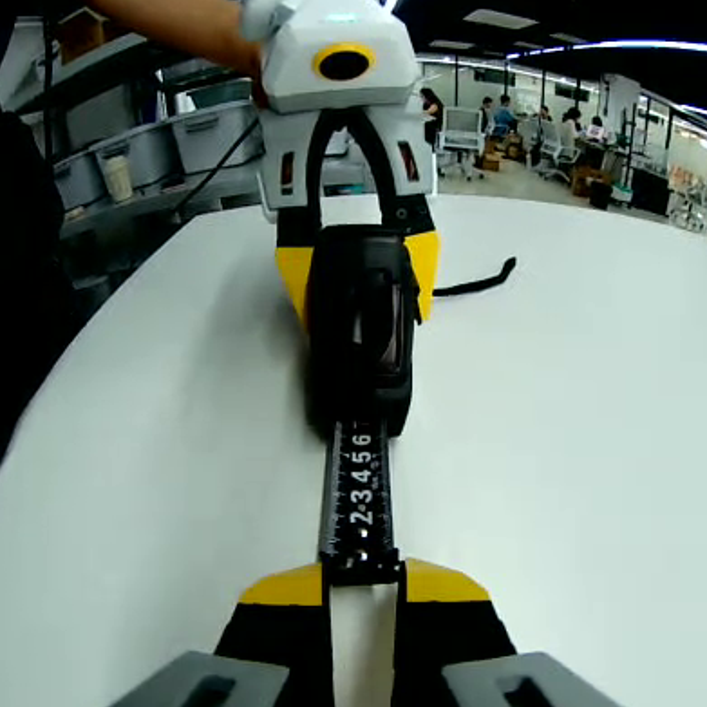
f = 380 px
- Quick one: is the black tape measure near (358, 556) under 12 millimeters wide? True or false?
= False
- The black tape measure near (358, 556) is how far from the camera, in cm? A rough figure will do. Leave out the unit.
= 12
